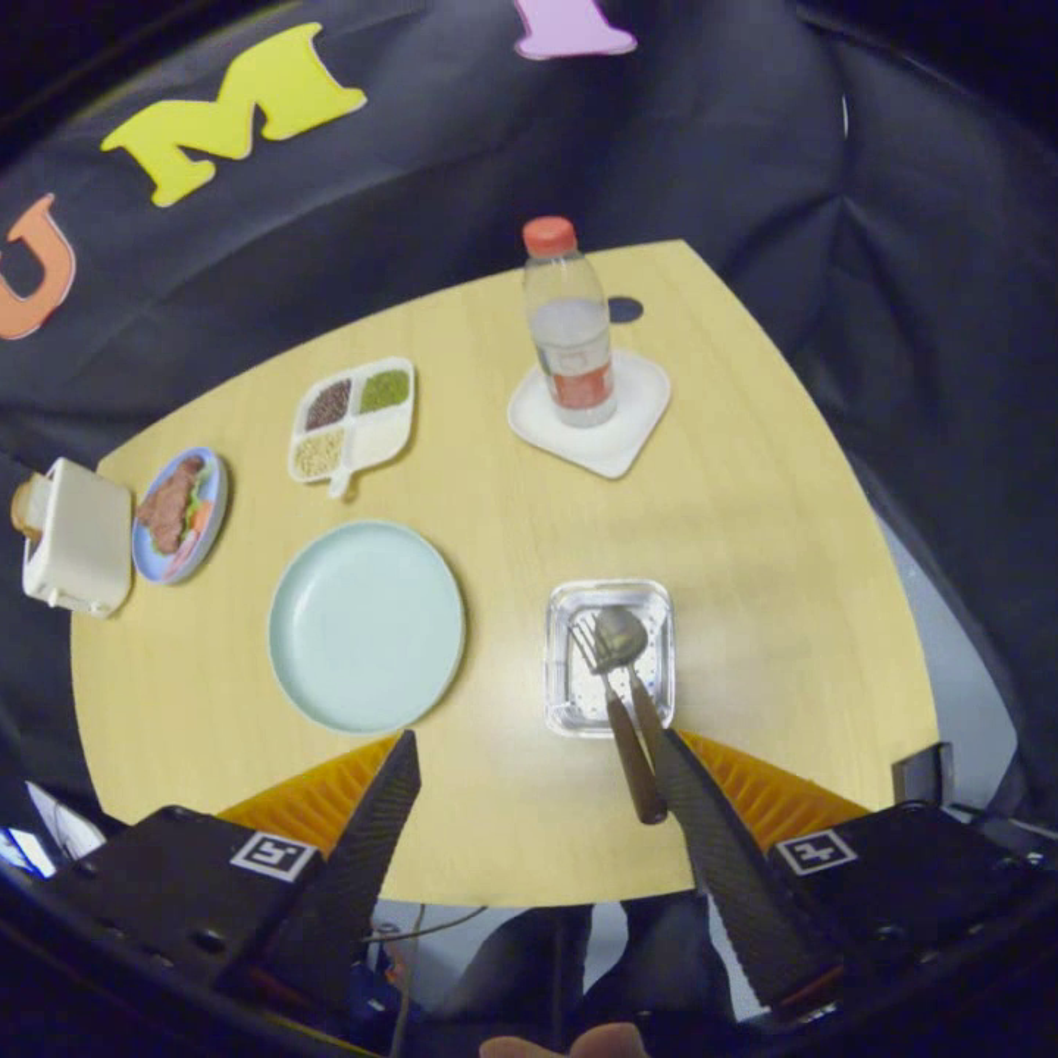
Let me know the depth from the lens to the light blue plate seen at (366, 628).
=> roughly 38.4 centimeters
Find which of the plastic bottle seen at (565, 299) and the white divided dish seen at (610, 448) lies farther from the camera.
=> the white divided dish
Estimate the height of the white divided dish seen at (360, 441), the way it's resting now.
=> roughly 1.8 centimeters
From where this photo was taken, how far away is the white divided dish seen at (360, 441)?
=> roughly 46.3 centimeters
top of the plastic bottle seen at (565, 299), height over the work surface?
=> roughly 22.5 centimeters
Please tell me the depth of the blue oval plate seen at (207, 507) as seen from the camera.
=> roughly 46.9 centimeters
